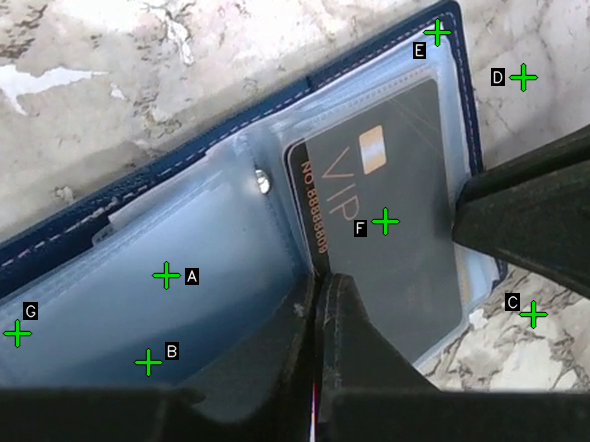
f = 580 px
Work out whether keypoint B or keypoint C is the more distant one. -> keypoint C
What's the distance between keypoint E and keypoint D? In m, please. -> 0.052 m
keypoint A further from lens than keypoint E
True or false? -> false
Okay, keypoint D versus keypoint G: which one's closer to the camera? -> keypoint G
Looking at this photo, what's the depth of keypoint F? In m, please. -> 0.160 m
